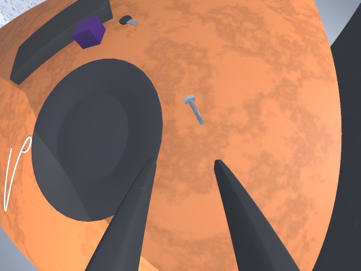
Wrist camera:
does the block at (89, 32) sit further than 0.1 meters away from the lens yes
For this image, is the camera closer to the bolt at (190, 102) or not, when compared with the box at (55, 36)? yes
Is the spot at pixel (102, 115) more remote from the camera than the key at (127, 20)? no
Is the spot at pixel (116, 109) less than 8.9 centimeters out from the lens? no
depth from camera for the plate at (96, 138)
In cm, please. Approximately 18.0 centimeters.
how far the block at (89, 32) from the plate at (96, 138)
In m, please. approx 0.157 meters
